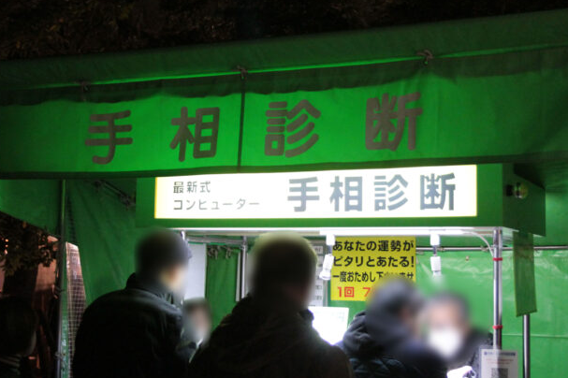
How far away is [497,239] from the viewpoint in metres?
5.40

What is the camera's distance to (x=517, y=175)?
5.63m

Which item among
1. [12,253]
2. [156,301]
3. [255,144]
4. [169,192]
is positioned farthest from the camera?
[12,253]

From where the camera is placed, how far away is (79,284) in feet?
21.5

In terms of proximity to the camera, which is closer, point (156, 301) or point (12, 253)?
point (156, 301)

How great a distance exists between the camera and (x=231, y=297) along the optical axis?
866cm

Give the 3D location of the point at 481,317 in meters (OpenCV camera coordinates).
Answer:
(1.54, 1.00, 5.47)

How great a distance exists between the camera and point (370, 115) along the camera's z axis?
13.3 feet

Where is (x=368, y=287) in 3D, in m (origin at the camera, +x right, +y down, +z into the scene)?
(0.87, 1.02, 7.22)

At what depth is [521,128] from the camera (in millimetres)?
3656

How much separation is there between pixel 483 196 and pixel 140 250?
2677 mm

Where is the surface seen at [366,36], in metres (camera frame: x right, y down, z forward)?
(0.46, -0.84, 3.84)

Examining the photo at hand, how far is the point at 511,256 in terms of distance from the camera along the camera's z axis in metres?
8.15

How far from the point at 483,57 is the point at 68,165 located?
2803 millimetres

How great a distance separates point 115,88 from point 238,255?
4.08 metres

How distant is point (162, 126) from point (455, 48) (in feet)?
6.27

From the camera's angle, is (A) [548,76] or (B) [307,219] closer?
(A) [548,76]

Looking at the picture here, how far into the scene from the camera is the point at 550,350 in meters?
8.21

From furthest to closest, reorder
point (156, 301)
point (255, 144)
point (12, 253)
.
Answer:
point (12, 253) → point (255, 144) → point (156, 301)

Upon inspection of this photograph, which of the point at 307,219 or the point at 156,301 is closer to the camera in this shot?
the point at 156,301

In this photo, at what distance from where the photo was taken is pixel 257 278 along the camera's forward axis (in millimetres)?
2722

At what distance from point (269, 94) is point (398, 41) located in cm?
90

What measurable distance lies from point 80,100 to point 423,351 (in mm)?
2822
